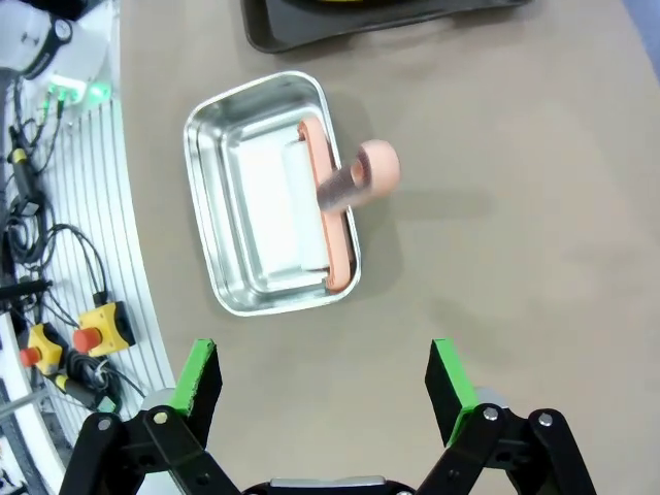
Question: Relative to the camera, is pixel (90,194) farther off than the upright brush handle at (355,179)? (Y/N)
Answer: Y

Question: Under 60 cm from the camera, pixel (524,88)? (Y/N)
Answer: Y

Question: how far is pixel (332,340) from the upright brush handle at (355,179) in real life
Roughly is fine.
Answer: Somewhere around 20 cm.

